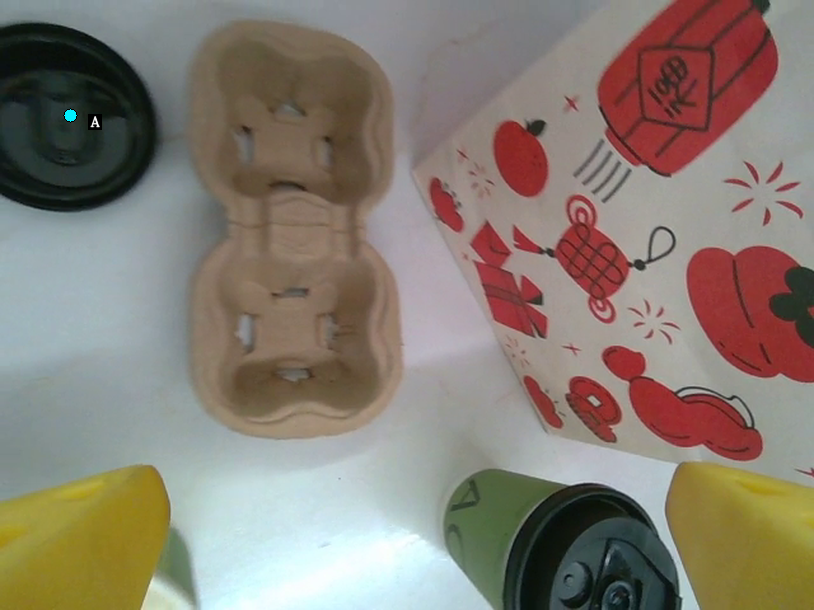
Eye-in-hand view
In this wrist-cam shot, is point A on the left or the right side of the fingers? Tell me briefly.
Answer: For alignment with point A, the direction of travel is left.
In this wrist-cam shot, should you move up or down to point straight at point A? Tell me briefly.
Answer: Pointing the TCP at point A means moving it in the image up.
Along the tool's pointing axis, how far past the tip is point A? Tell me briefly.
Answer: Looking down the gripper's axis, the fingertips are behind point A by 0.204 m.
